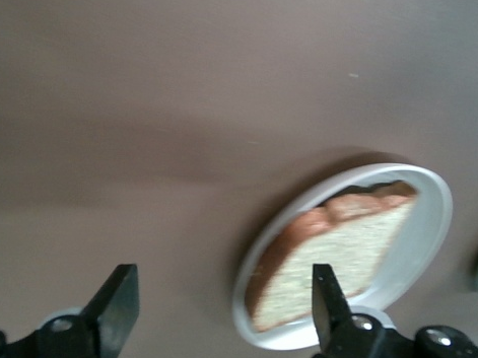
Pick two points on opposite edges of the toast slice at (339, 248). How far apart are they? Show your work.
Actual span ≈ 13.6 cm
Edge pixels: (248, 286), (405, 221)
Apparent span = √((405 - 248)² + (286 - 221)²) = 170 px
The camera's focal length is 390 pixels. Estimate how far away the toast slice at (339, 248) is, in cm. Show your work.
Distance from the camera = focal length × actual span / apparent span = 390 × 13.6 / 170 = 31.2 cm
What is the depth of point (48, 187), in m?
0.207
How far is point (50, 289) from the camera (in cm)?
24.3
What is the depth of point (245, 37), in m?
0.209
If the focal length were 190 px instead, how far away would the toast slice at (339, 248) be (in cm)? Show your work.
Distance from the camera = focal length × actual span / apparent span = 190 × 13.6 / 170 = 15.2 cm
